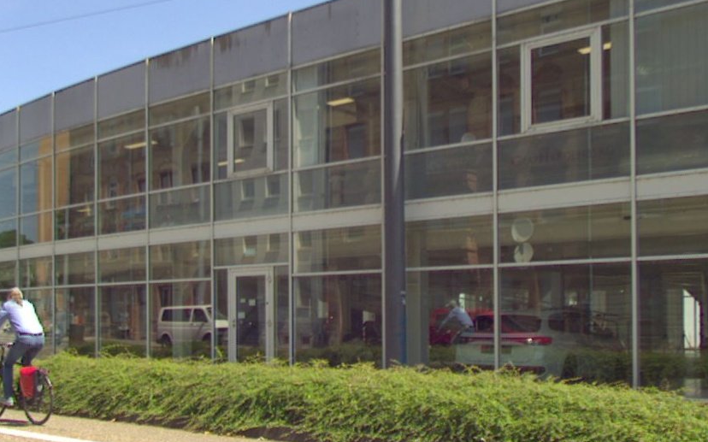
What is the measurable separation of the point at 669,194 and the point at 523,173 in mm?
2245

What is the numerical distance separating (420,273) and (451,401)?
5.96 m

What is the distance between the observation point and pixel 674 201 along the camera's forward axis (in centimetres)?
1317

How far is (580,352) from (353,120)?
7651 mm

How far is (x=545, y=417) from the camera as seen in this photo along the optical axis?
27.3ft

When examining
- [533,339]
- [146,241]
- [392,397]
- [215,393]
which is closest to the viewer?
[392,397]

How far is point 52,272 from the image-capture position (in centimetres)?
2390

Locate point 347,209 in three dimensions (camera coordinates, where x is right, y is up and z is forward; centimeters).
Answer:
(-15, 19, 1572)

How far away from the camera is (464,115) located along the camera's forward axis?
64.7ft

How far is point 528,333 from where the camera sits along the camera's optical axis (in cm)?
1414

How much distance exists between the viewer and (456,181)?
569 inches

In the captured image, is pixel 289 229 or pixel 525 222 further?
pixel 289 229

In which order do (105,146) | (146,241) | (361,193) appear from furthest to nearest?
(105,146)
(146,241)
(361,193)

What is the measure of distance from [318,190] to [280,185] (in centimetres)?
105

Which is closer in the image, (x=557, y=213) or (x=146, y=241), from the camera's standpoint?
(x=557, y=213)

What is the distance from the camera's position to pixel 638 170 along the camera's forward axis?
12.8m

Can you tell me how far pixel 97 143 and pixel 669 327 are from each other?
2807cm

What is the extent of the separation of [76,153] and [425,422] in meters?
17.1

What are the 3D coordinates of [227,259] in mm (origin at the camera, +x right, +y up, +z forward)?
(-2882, -845, 19065)

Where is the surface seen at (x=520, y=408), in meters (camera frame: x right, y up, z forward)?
(1.63, -1.81, 8.52)

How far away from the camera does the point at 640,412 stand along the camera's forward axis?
8.05 metres

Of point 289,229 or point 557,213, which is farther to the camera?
point 289,229

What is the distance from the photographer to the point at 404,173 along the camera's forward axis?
1494 centimetres
